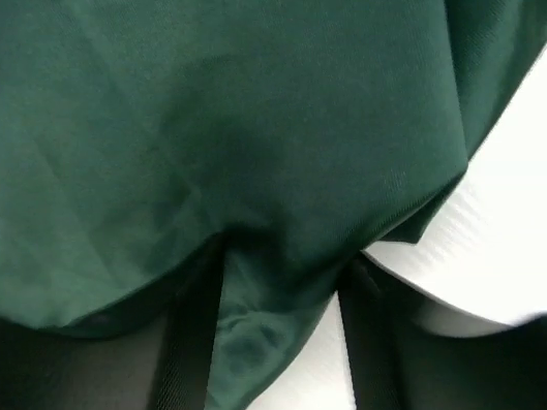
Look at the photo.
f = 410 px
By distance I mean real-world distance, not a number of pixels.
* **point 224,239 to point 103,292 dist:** 2.7 in.
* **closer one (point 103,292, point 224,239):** Point 224,239.
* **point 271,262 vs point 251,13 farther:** Point 271,262.
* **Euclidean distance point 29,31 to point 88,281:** 3.8 in.
